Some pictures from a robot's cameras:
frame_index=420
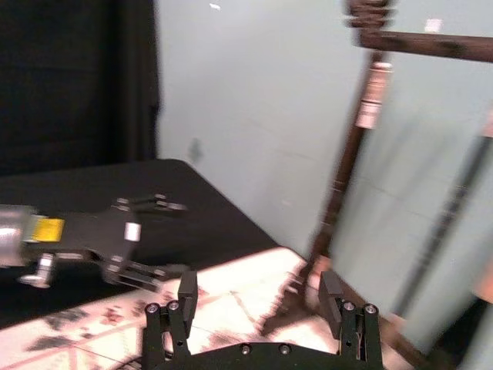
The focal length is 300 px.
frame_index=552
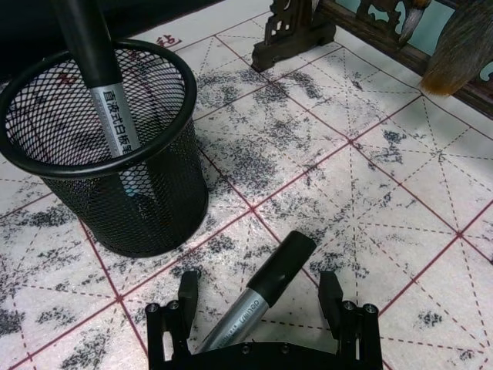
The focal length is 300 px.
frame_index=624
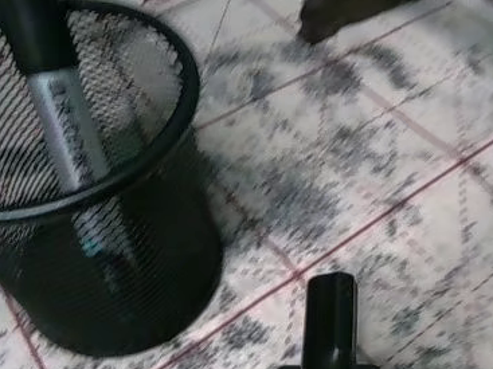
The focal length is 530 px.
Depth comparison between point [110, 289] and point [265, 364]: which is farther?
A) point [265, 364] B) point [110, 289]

A

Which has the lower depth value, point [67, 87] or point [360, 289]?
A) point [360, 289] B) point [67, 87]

B

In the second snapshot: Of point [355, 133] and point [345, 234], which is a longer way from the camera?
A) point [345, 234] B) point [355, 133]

B

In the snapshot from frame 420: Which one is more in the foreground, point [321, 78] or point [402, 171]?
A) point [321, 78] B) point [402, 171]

B

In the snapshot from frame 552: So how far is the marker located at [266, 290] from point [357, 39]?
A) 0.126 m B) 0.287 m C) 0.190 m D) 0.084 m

B

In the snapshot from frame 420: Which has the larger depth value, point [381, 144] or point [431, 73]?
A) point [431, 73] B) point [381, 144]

B

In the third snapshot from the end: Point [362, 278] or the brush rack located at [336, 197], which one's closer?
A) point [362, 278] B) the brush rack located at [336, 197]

B

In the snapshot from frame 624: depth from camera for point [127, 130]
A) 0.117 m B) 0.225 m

B

